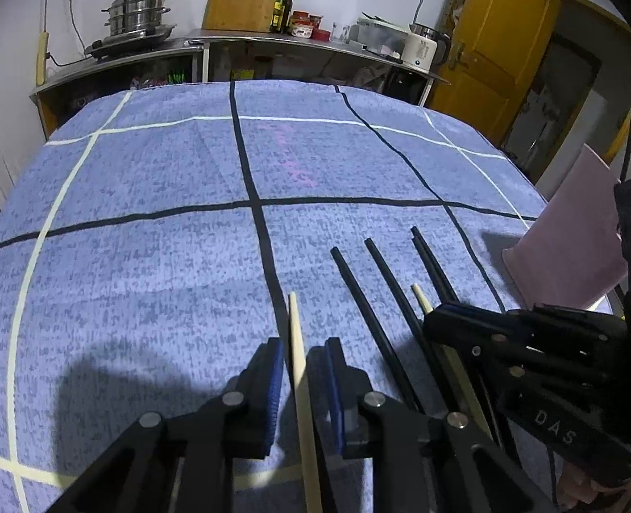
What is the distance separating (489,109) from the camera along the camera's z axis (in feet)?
4.355

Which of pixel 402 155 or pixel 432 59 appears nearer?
pixel 402 155

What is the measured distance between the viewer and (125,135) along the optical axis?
0.695ft

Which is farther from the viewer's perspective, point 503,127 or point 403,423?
point 503,127

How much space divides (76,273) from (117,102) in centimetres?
30.7

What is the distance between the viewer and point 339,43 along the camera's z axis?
1.055m

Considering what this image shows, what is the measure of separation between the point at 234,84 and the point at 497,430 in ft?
1.529

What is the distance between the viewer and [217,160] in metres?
0.204

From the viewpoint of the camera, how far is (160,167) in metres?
0.186

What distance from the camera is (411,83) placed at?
1242mm

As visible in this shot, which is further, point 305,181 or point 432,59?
point 432,59

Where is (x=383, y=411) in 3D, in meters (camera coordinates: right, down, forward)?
(0.020, 0.044, 0.069)

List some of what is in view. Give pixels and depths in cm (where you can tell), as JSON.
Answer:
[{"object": "blue checked tablecloth", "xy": [136, 246], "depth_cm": 13.7}, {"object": "pink holder", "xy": [574, 241]}, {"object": "pale wooden chopstick", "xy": [299, 357], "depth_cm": 12.1}]

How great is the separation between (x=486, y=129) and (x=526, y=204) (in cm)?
163.1

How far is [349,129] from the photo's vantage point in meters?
0.296

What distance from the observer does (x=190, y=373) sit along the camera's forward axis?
10.4 centimetres

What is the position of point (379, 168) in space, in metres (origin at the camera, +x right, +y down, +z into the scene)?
(0.060, -0.083, 0.246)

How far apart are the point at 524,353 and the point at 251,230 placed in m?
0.159
